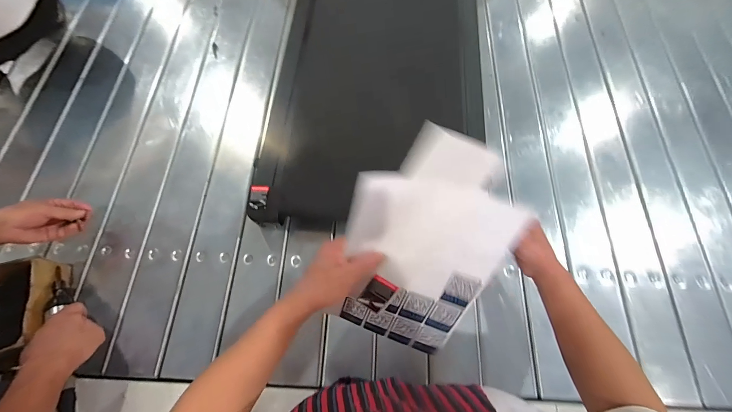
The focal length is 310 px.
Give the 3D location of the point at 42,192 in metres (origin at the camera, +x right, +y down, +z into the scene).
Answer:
(-0.763, -0.031, 0.742)

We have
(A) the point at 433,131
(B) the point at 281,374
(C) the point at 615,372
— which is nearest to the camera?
(A) the point at 433,131

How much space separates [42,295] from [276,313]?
556mm

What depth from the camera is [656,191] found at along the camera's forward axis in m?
0.75

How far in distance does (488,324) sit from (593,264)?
281 mm

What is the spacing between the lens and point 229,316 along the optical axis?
62.8 centimetres

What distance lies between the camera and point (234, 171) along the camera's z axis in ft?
2.45

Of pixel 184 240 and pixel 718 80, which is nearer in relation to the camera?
pixel 184 240

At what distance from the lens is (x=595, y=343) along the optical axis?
1.279 ft

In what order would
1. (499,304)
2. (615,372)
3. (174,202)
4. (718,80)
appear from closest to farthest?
(615,372), (499,304), (174,202), (718,80)

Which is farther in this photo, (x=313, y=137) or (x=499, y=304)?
(x=313, y=137)

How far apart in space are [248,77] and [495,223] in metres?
0.80

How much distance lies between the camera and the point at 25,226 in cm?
57.8

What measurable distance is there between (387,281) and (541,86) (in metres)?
0.77

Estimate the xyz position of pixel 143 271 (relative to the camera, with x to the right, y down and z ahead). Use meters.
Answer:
(-0.463, 0.136, 0.654)

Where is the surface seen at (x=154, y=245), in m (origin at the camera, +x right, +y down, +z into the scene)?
(-0.458, 0.085, 0.679)

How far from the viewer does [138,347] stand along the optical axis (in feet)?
1.97

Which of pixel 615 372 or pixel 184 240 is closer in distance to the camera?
pixel 615 372

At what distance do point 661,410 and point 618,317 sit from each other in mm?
366

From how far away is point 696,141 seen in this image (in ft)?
2.64

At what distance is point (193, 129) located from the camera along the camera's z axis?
799 millimetres

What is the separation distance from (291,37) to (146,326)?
0.73 meters

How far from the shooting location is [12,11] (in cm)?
71.7
